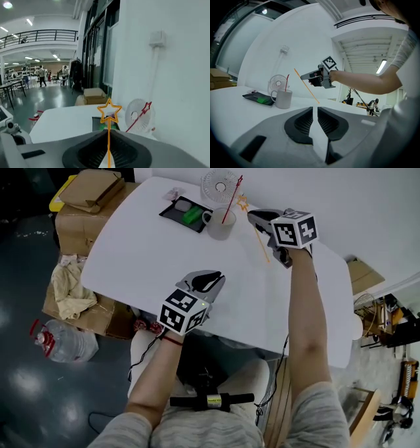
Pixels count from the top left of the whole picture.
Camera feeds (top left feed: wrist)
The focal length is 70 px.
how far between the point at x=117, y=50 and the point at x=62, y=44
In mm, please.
5040 millimetres

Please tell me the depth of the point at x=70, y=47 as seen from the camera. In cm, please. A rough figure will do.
435 centimetres

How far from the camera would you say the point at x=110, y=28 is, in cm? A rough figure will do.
141 centimetres

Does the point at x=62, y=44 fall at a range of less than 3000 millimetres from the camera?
no

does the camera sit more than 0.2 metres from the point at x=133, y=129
yes

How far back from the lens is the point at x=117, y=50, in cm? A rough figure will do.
62 centimetres

